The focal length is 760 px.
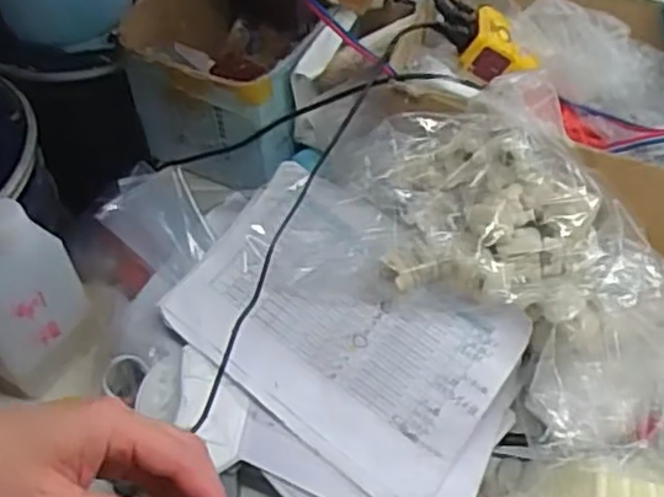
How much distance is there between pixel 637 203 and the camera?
0.746 metres

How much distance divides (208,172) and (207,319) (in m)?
0.275

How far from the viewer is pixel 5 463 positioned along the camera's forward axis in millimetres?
360

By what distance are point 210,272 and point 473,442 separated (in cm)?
29.5

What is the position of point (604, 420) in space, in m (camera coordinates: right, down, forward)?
(0.233, 0.147, 0.649)

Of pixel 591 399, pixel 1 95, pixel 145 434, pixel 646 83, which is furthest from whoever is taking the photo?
pixel 1 95

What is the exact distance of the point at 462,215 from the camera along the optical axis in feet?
2.336

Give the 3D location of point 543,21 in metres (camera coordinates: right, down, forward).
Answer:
(0.228, -0.245, 0.817)

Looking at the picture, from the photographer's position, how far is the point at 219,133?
872mm

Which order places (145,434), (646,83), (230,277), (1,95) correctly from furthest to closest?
(1,95), (646,83), (230,277), (145,434)

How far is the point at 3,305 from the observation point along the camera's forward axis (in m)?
0.659

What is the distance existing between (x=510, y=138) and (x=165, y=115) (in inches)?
16.33

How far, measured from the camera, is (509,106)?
710mm

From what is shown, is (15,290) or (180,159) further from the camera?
(180,159)

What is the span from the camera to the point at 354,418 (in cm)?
69.7

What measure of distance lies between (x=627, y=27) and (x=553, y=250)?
30.5cm

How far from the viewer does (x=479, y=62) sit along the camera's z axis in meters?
0.801

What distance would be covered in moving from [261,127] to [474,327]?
1.032 ft

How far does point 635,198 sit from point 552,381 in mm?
210

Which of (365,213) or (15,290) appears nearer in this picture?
(15,290)

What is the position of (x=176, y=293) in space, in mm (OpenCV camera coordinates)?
(-148, 43, 726)

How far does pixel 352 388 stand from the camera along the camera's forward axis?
710mm

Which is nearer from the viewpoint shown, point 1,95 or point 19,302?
point 19,302
